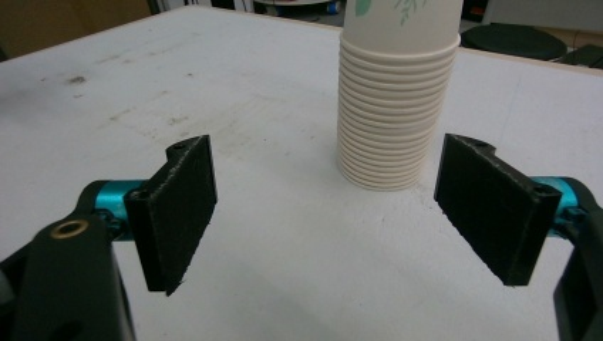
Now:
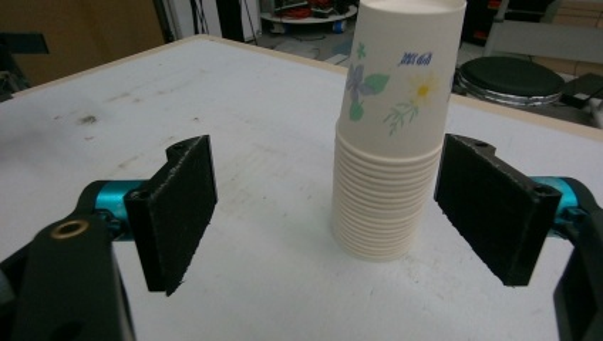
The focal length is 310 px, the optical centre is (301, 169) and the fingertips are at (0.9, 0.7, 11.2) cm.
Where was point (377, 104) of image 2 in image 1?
out of view
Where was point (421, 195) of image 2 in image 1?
[435, 106]
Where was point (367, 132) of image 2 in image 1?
[375, 26]
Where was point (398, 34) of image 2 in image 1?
out of view
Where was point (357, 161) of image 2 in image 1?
[364, 64]
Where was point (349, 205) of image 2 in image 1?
[356, 124]
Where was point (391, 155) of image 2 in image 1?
[402, 51]
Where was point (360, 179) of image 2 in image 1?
[368, 87]
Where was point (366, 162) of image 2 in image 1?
[374, 64]
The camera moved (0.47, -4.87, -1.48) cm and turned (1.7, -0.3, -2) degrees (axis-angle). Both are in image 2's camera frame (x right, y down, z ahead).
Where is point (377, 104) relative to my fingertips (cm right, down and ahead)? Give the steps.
In image 1: out of view, so can't triangulate
Depth ≈ 17.1 cm
Right of the camera = (x - centre x) * depth / focal length = (377 - 301) * 17.1 / 310 = 4.2 cm
Down from the camera = (y - centre y) * depth / focal length = (104 - 169) * 17.1 / 310 = -3.6 cm
From the fingertips = (right, down, depth) - fingertips = (4.2, -3.6, 17.1) - (0.9, 0.7, 11.2) = (3.3, -4.3, 5.9) cm
Between the fingers? no
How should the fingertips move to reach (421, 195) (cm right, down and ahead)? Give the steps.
In image 1: (435, 106)
Lens distortion: small
Corrected for the turn = (435, 106) rotated by (-1.7, 0.3, 2) degrees = (438, 120)
Parallax in y = 120 - 195 = -75 px
Pixels from centre = 120 - 169 = -49 px
Depth = (focal length * move down - pixels from centre * move ahead) / parallax = (310 * (-4.87) - (-49) * (-1.48)) / (-75) = (-1509.7 - 72.52) / (-75) = -1582.22 / (-75) = 21.1 cm
Right of the camera = (x - centre x) * depth / focal length = (421 - 301) * 21.1 / 310 = 8.2 cm
Down from the camera = (y - centre y) * depth / focal length = (195 - 169) * 21.1 / 310 = 1.8 cm
From the fingertips = (right, down, depth) - fingertips = (8.2, 1.8, 21.1) - (0.9, 0.7, 11.2) = (7.3, 1.1, 9.9) cm
Between the fingers? no
